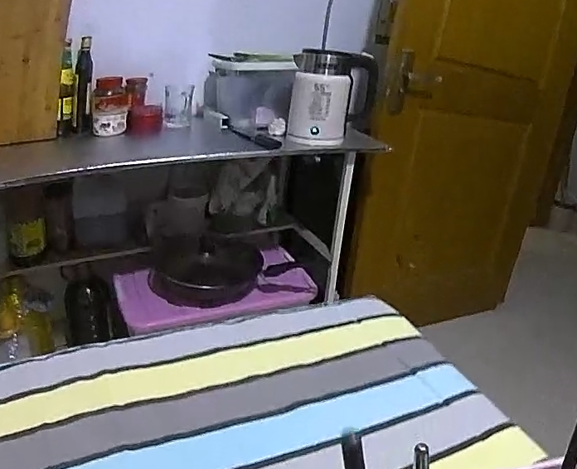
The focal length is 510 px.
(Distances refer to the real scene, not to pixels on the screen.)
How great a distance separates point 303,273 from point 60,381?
105.2 cm

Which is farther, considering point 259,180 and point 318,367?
point 259,180

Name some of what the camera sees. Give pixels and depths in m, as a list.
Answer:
- striped tabletop (15, 464): 0.345 m

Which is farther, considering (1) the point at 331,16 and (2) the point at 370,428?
(1) the point at 331,16

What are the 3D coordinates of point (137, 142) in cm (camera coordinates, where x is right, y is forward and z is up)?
(-38.5, 123.7, 24.3)

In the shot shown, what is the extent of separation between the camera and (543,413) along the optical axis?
1436 millimetres

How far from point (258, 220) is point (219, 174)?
20.9 cm

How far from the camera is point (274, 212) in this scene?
162.5 centimetres

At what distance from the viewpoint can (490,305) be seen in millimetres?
2026

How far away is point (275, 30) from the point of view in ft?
5.06

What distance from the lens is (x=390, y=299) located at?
5.639 ft

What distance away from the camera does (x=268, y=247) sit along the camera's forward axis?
1551mm

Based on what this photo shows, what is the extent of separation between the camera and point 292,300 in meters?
1.36

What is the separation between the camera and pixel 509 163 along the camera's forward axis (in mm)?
1712

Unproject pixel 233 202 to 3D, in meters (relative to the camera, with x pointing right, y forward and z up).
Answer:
(-0.166, 1.522, 0.098)

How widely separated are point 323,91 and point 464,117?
0.57 metres

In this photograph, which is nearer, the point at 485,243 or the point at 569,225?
the point at 485,243

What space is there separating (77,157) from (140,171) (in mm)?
357
